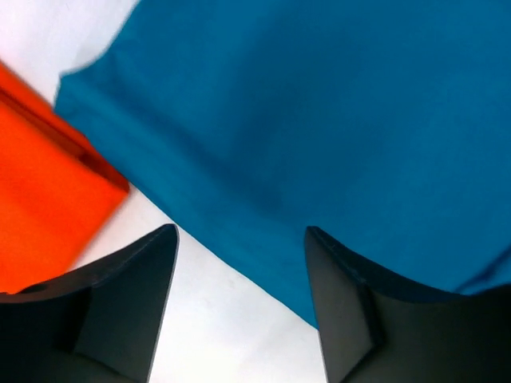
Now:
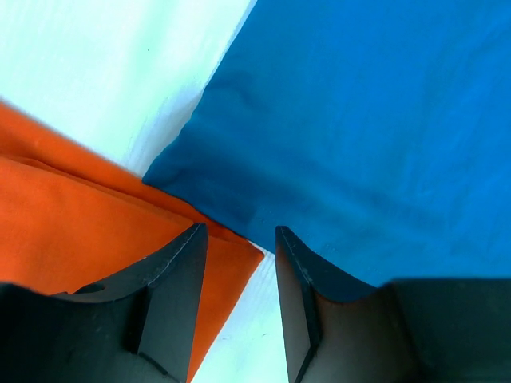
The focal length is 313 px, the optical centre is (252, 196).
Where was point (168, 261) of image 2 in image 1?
on the gripper
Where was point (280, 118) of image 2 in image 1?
[160, 87]
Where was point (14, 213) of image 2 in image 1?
out of view
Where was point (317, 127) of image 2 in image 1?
[191, 102]
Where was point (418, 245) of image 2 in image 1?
[266, 228]
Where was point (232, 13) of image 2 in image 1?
out of view
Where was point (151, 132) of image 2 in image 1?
[63, 72]
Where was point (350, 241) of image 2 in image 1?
[209, 206]
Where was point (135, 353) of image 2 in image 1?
on the gripper
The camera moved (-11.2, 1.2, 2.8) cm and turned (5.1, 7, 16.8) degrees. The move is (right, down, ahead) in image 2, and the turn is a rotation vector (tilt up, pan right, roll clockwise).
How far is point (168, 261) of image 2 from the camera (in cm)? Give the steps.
Same point in image 1: it moves with the camera, so can't triangulate
Estimated depth ≈ 9.6 cm
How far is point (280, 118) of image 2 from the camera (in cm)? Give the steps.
Same point in image 1: (160, 87)
Lens distortion: small
With the camera's turn undone = (160, 87) rotated by (-5.1, -7, -16.8) degrees = (95, 150)
Disparity in x = 95 - 280 = -185 px
Pixels from centre = 95 - 252 = -157 px
Depth = (focal length * move right - pixels from centre * move ahead) / disparity = (313 * (-11.2) - (-157) * 2.8) / (-185) = (-3505.6 - (-439.6)) / (-185) = -3066 / (-185) = 16.6 cm
